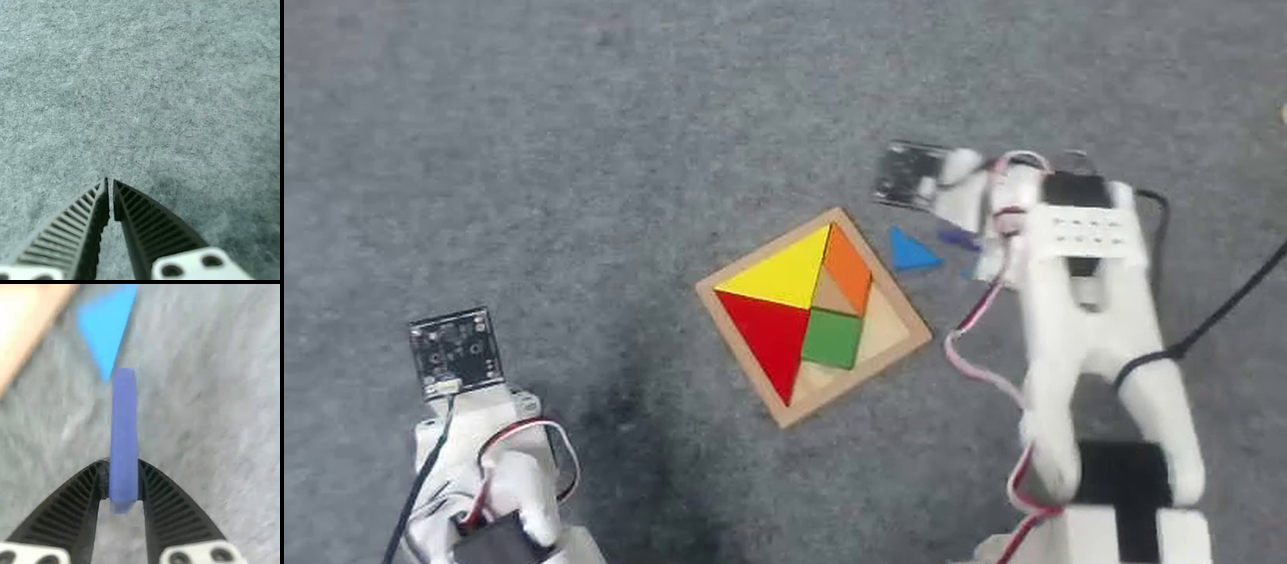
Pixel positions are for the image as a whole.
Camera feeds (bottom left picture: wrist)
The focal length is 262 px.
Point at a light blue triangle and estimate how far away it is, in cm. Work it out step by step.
Location: (104, 323)
Endpoints: (77, 318), (123, 333)
Span in the image = √((123 - 77)² + (333 - 318)²) = 48 px
True span ≈ 2.5 cm
Depth = focal length × true span / span in the image = 262 × 2.5 / 48 = 13.6 cm
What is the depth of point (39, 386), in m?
0.15
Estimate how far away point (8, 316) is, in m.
0.13
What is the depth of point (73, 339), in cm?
14.3
